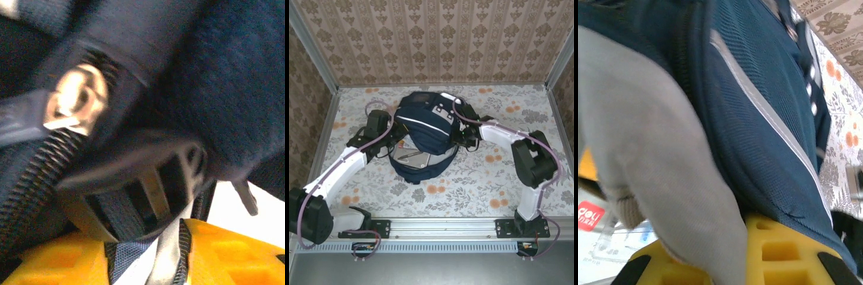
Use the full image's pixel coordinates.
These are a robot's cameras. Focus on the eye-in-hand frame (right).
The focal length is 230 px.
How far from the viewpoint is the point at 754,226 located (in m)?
0.072

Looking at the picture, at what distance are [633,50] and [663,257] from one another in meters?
0.055

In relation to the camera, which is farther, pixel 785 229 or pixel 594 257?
pixel 594 257

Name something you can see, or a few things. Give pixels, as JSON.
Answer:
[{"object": "tan pencil case", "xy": [629, 210]}]

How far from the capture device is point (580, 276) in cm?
20.4

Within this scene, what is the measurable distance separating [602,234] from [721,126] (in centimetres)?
20.3

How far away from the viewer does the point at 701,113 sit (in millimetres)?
70

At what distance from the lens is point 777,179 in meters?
0.081

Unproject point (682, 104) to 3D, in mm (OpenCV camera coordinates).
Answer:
(-10, -10, 63)

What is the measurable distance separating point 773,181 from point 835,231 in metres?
0.219

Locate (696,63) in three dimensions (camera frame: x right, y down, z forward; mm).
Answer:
(-7, -24, 71)

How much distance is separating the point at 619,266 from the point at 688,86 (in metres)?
0.222

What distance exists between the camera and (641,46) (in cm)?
6.1

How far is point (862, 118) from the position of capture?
0.627 metres

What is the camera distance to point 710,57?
0.074 meters

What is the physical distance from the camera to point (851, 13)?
0.468 m

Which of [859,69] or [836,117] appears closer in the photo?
[836,117]
